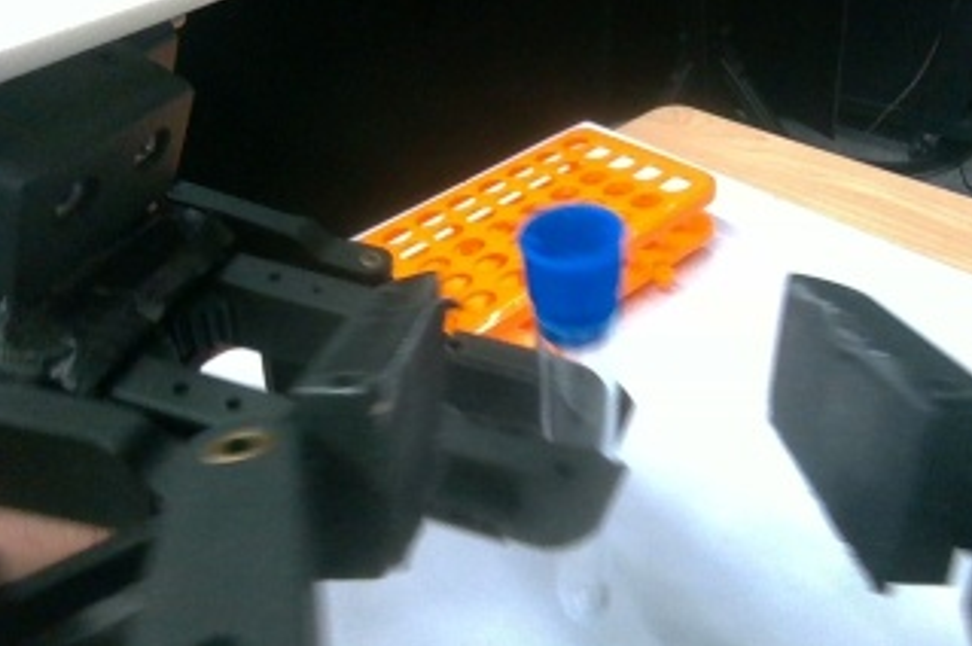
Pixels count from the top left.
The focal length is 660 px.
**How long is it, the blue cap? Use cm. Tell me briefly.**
2.2 centimetres or so.

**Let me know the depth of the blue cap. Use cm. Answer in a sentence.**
The depth is 10.2 centimetres.

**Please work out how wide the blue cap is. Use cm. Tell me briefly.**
1.4 centimetres wide.

